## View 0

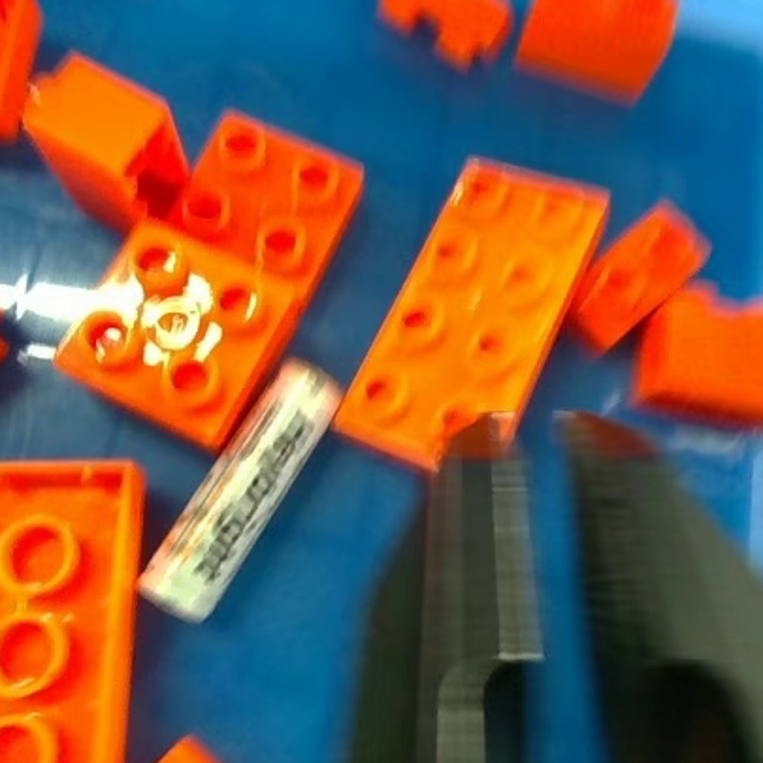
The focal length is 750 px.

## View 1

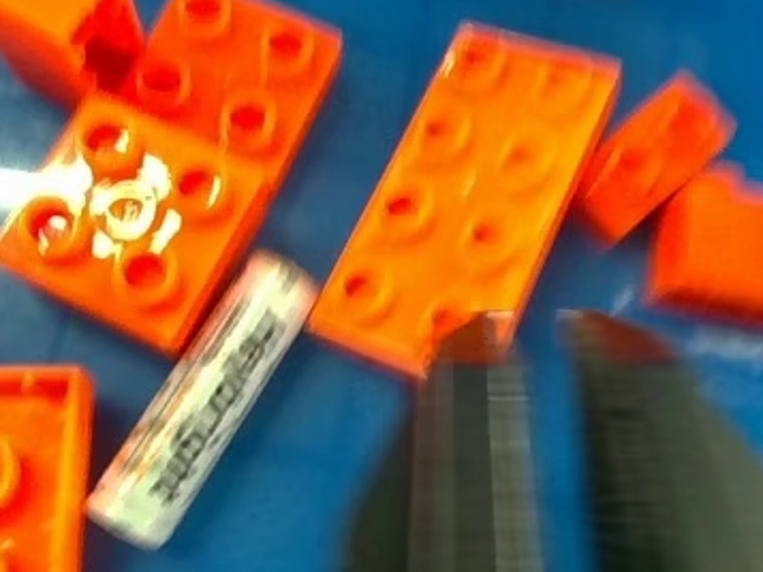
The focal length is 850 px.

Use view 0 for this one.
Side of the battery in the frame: left.
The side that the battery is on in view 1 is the left.
